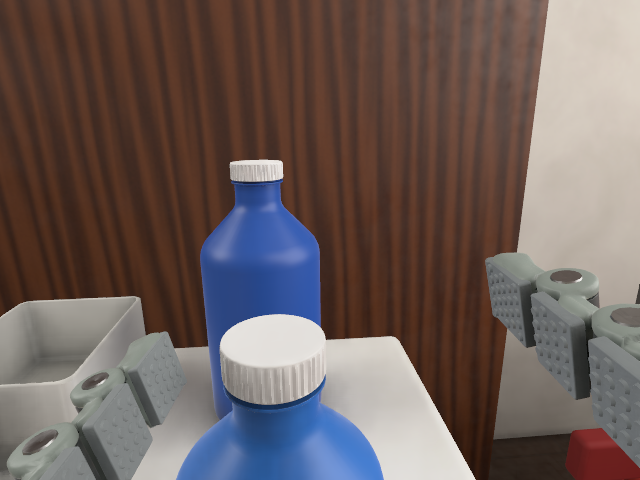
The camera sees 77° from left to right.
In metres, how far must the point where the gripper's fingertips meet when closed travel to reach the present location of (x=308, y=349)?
0.014

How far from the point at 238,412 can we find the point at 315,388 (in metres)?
0.032

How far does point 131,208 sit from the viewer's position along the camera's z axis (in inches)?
35.61

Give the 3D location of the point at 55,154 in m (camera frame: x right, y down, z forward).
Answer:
(-0.567, -0.183, 0.860)

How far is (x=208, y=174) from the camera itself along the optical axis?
90.0cm

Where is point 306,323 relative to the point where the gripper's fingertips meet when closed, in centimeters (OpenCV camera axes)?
(-0.9, 0.6, 2.5)

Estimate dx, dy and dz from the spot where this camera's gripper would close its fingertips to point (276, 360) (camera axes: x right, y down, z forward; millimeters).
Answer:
(-19, 13, -2)

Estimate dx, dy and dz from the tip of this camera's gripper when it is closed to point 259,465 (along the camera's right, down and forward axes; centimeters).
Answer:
(-2.6, 5.5, 0.4)

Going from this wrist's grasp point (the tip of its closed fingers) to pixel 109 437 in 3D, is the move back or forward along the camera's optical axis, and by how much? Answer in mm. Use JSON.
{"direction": "back", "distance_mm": 41}

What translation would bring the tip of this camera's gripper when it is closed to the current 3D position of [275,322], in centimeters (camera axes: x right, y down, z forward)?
(-2.2, 0.6, 2.6)

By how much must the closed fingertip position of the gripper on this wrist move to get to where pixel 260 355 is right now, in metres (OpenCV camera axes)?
(-0.025, 0.013, 0.001)

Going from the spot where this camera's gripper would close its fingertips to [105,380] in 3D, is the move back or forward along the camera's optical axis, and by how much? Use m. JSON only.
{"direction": "back", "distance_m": 0.026}

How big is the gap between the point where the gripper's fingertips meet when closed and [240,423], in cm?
5.5

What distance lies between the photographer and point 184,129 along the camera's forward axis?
870 millimetres

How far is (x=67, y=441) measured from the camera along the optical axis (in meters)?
0.098

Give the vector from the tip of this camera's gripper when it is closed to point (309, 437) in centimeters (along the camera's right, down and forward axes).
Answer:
(-0.7, 4.8, 1.2)

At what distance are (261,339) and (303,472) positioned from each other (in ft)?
0.170

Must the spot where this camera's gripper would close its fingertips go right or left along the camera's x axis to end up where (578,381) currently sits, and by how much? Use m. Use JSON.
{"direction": "right", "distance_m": 0.060}

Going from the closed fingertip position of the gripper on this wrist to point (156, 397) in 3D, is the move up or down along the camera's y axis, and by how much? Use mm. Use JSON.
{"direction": "down", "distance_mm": 22}
